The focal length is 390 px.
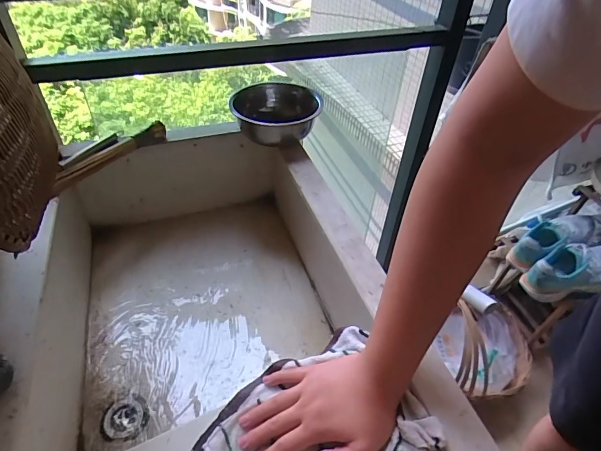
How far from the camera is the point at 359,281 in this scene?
0.548m

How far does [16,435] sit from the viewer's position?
0.381m

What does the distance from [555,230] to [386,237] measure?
0.477 metres

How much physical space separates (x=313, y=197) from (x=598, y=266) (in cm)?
90.1

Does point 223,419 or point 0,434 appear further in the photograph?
point 223,419

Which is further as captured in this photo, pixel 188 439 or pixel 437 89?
pixel 437 89

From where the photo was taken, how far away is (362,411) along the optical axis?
1.344 feet

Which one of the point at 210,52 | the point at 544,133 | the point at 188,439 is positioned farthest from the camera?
the point at 210,52

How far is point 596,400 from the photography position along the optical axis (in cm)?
60.1

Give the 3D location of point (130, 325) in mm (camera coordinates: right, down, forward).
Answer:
(-316, 184, 705)

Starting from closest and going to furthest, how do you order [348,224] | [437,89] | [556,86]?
[556,86] → [348,224] → [437,89]

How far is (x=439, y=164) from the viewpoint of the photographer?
0.353 m

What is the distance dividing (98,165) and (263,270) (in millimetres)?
382

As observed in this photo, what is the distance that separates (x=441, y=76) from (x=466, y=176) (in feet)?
2.347

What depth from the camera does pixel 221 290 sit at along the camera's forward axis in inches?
30.50

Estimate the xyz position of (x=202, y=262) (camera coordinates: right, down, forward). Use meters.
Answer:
(-0.216, 0.080, 0.841)

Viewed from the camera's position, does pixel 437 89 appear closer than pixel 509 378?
Yes

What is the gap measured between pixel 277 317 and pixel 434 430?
1.292ft

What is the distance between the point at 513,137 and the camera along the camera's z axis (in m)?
0.329

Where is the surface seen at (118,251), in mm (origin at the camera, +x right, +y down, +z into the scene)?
(-406, 58, 846)

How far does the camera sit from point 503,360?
4.095 ft

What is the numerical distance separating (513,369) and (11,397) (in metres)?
1.247

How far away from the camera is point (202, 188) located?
2.939ft
